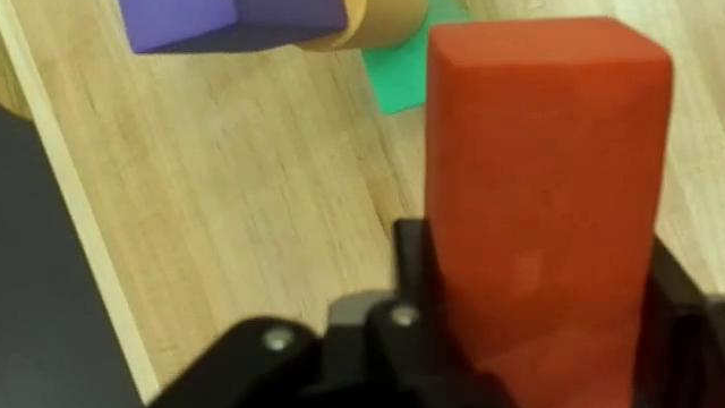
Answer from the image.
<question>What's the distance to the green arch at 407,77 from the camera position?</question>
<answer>approx. 36.4 centimetres</answer>
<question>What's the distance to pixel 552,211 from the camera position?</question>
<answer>approx. 14.1 centimetres</answer>
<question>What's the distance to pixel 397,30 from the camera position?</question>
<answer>approx. 33.2 centimetres</answer>
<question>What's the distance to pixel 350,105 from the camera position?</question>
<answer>approx. 46.0 centimetres</answer>
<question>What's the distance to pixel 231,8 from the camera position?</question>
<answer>approx. 22.0 centimetres</answer>
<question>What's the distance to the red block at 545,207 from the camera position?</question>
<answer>approx. 14.1 centimetres</answer>
